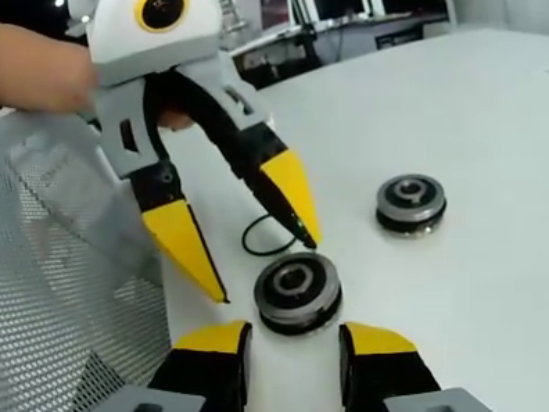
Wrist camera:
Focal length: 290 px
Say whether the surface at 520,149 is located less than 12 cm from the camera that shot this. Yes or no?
no

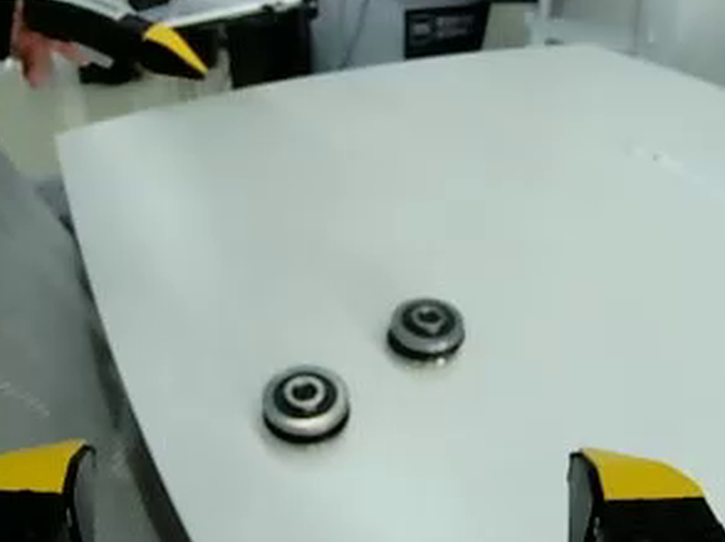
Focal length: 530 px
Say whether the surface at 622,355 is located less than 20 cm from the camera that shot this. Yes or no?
no

